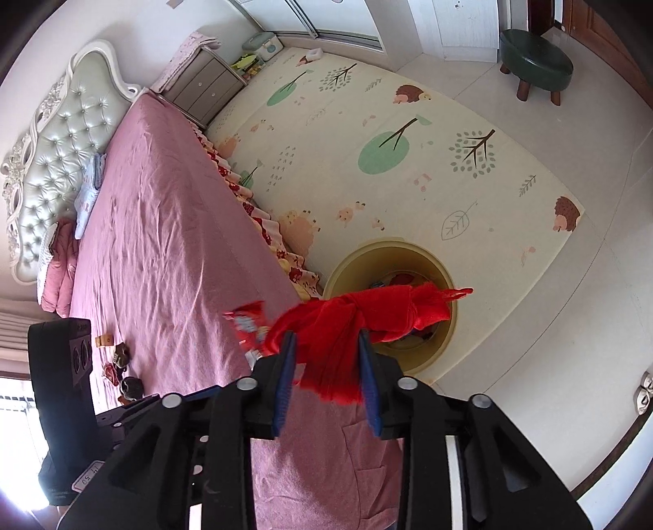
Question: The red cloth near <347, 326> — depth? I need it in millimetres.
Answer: 120 mm

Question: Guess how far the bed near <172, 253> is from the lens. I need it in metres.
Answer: 0.410 m

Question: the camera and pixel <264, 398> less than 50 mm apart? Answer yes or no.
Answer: no

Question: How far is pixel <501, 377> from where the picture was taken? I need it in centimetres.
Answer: 56.7 cm

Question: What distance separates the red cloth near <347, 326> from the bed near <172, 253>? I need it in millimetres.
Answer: 423 mm

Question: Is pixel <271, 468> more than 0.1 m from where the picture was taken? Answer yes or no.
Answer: yes

